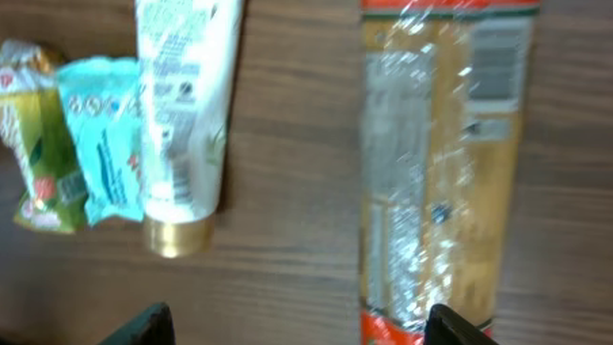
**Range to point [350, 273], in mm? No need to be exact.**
313 millimeters

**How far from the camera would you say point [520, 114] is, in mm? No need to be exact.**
223 millimeters

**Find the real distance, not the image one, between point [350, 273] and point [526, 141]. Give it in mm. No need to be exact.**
144 millimeters

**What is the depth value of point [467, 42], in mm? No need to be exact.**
208 millimeters

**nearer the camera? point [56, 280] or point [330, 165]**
point [330, 165]

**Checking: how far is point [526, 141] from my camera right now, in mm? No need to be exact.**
247 millimeters

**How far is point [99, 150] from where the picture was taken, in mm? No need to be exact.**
301 millimeters

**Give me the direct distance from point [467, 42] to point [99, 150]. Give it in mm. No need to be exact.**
243 millimeters

